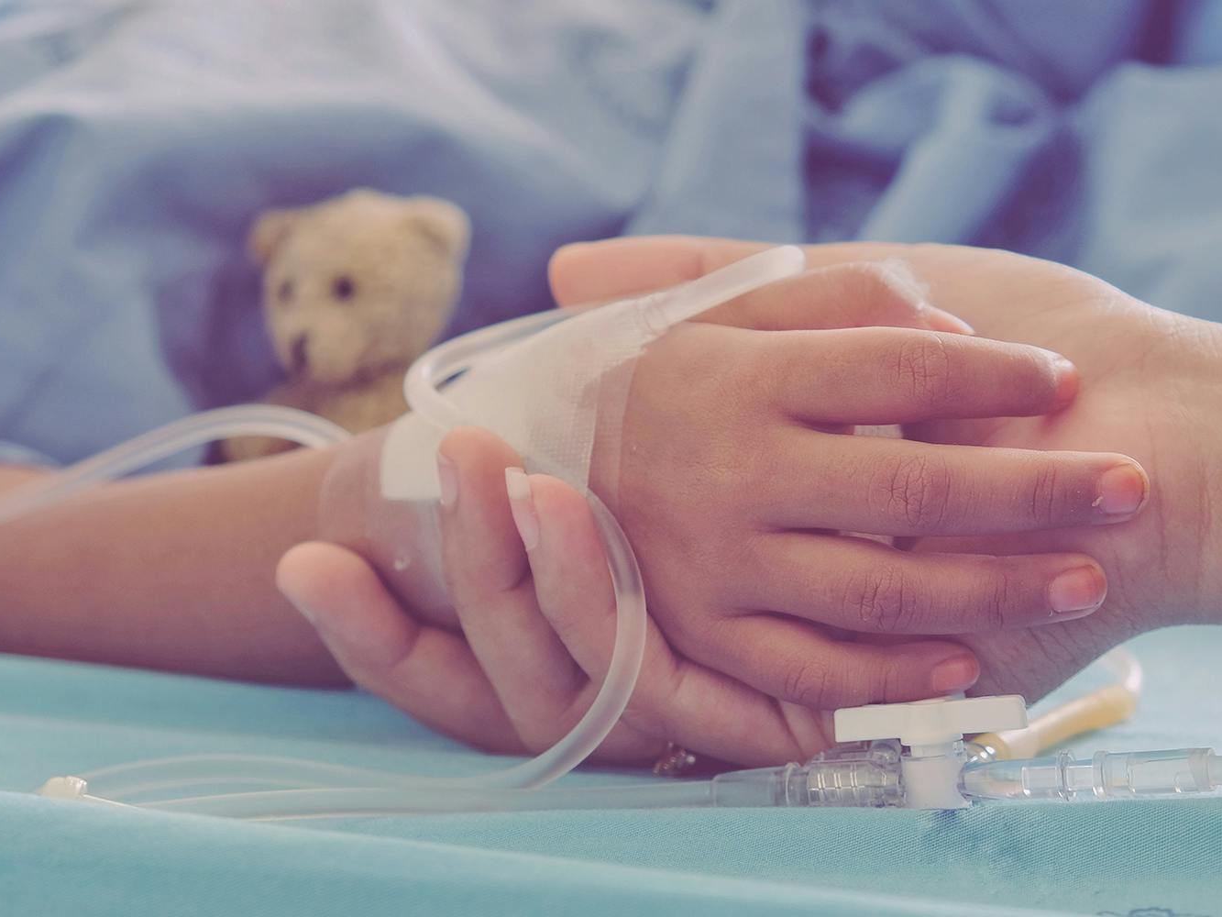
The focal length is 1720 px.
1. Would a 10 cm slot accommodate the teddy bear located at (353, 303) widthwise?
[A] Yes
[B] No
[A]
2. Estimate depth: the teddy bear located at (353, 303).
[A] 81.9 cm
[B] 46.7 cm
[B]
